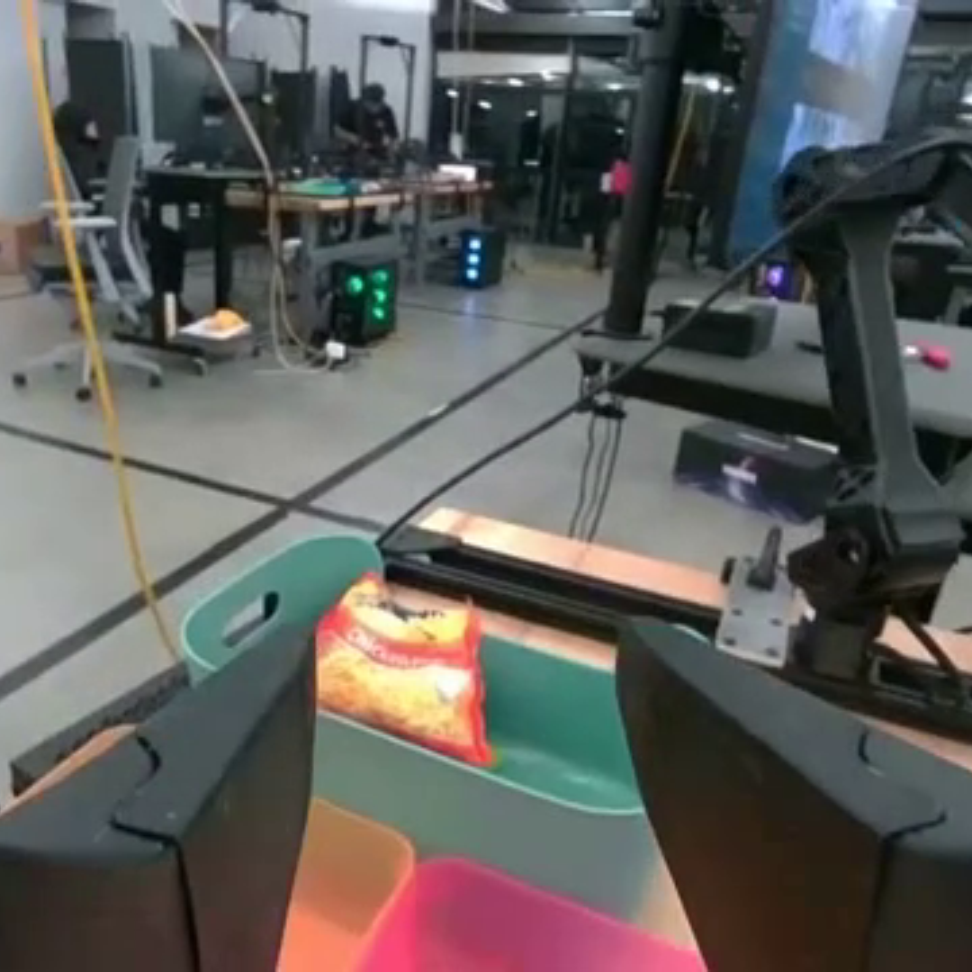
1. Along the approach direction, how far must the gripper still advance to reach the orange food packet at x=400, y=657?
36.3 cm more.
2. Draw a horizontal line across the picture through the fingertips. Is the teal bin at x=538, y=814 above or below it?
The teal bin at x=538, y=814 appears below the fingertips in the picture.
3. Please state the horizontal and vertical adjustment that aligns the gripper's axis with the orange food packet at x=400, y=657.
Move 0.1 cm to the right and 21.5 cm down.
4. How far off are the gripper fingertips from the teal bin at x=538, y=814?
29.0 cm, roughly.
